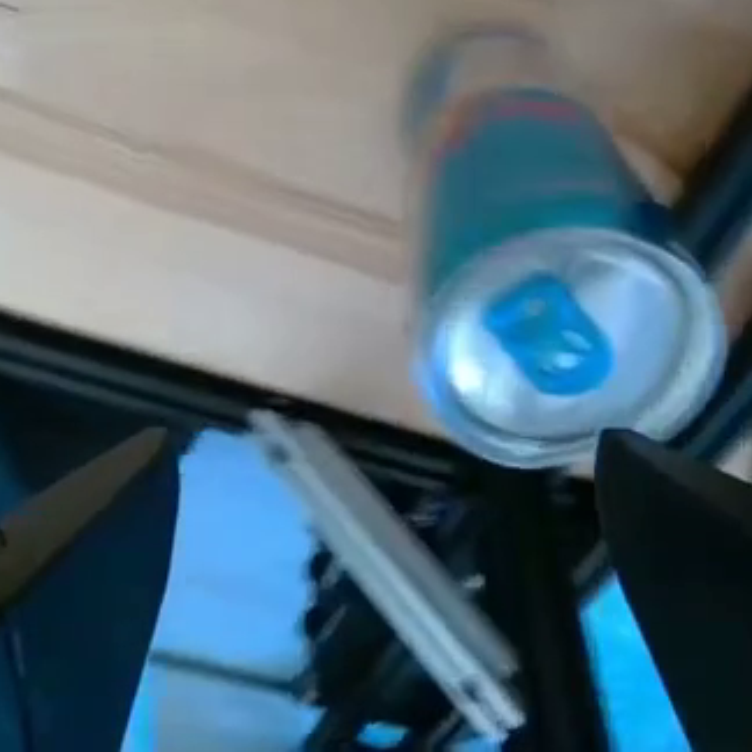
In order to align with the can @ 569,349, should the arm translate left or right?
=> right
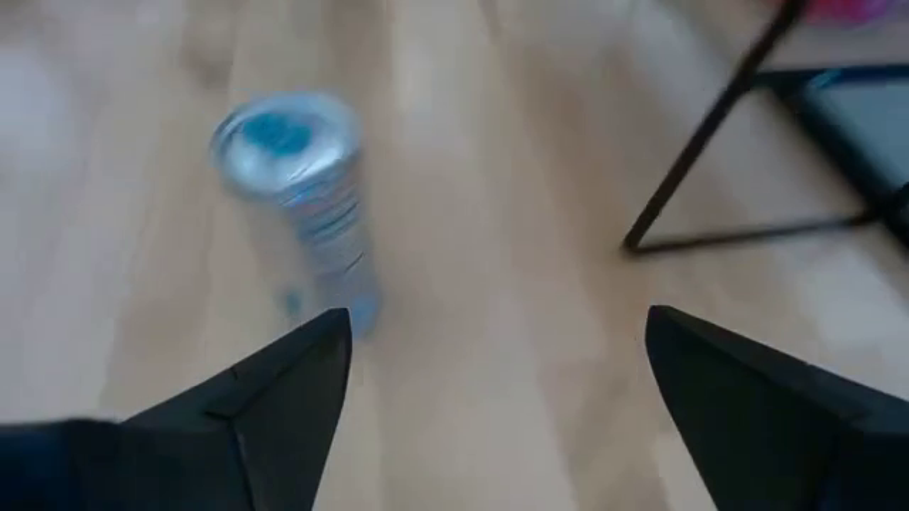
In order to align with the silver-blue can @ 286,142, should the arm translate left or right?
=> left
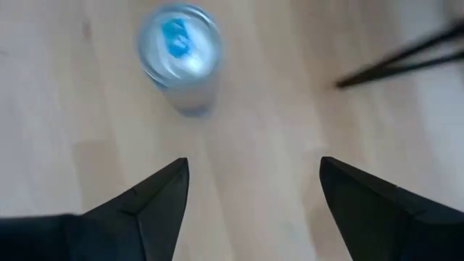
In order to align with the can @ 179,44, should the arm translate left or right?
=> left
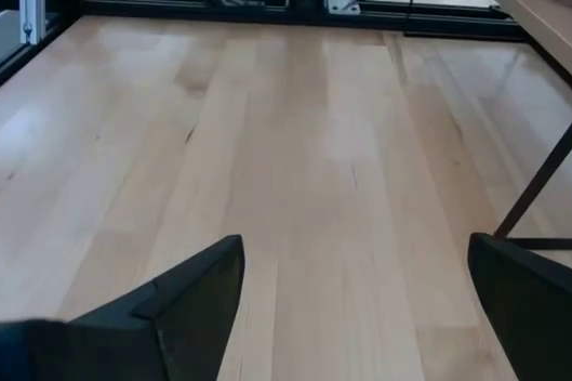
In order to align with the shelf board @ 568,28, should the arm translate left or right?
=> right
